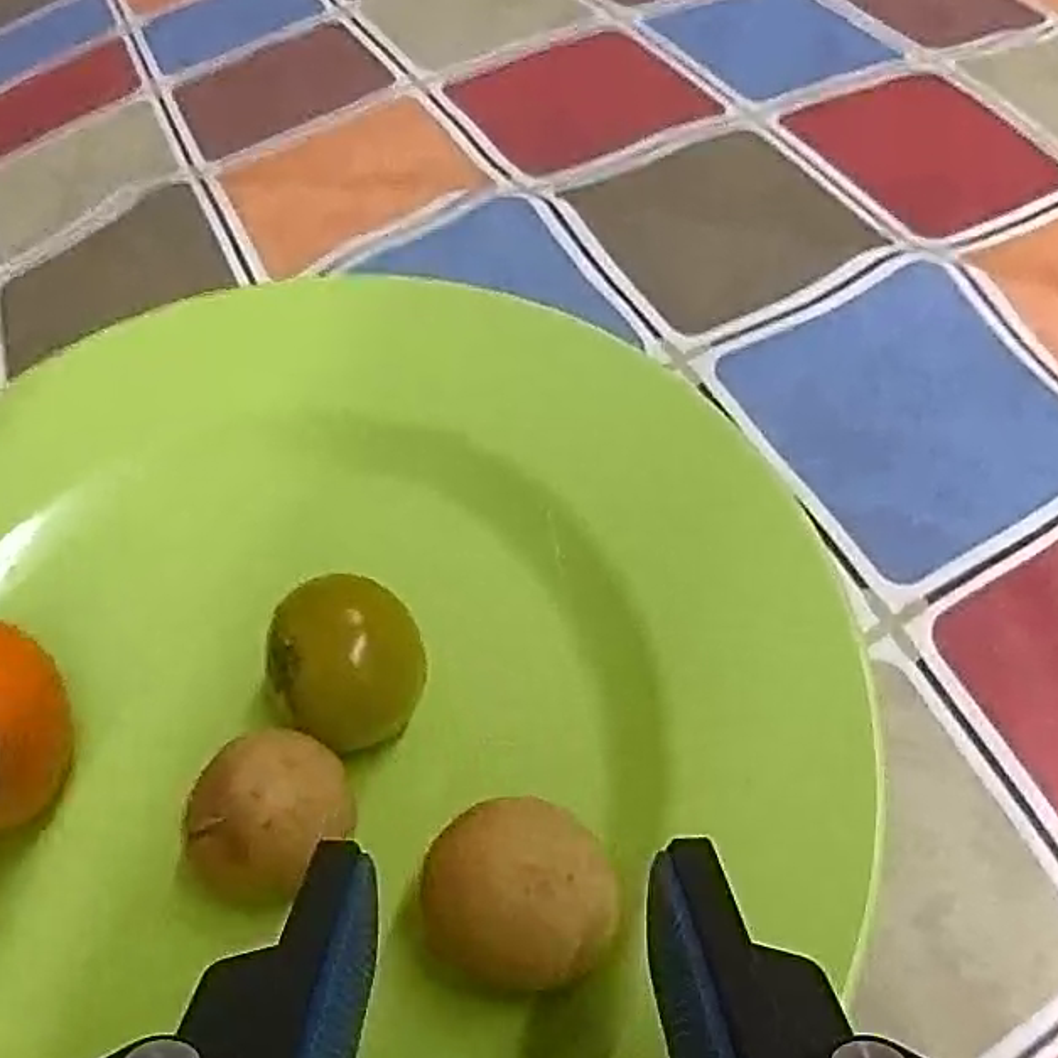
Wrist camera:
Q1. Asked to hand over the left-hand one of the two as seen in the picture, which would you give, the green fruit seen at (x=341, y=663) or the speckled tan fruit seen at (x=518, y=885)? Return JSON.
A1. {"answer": "the green fruit"}

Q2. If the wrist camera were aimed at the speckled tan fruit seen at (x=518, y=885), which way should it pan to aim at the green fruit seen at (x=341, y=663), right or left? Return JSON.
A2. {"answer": "left"}

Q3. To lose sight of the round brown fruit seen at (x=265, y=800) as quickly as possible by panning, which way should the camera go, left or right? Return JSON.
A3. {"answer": "right"}

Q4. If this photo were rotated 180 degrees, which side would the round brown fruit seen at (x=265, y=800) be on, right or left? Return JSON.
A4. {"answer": "right"}

